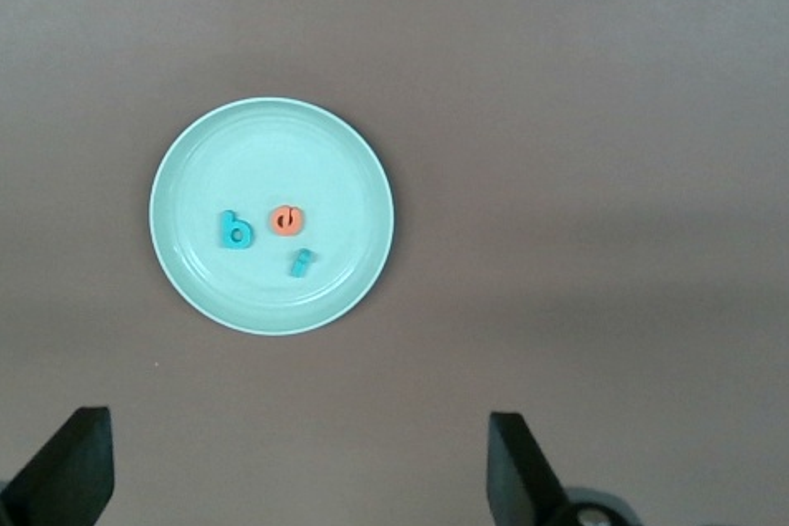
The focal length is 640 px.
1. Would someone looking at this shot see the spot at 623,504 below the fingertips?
Yes.
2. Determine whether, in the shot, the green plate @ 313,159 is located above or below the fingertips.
The green plate @ 313,159 appears above the fingertips in the shot.
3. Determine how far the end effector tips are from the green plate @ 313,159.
It measures 14.7 inches.
